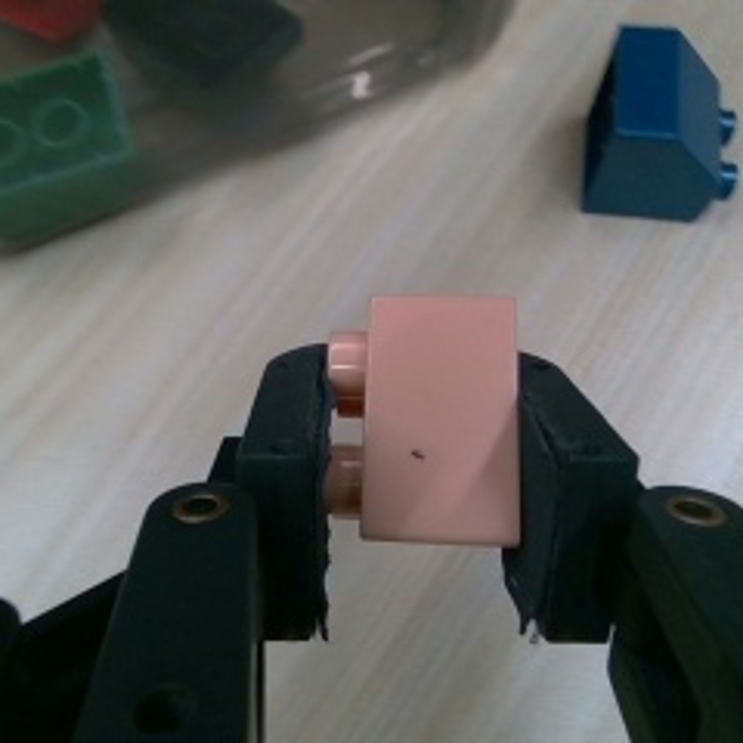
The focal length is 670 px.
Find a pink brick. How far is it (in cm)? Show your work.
Position in the image: (441, 419)
Edges: (424, 298), (424, 540)
Size in pixels = 540 − 298 = 242 px
True size ≈ 3.4 cm
Distance from the camera = focal length × true size / size in pixels = 670 × 3.4 / 242 = 9.4 cm
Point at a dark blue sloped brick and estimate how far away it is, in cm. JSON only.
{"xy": [657, 131], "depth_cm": 14.7}
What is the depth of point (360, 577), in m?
0.150
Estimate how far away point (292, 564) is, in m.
0.078
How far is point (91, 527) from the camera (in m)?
0.160
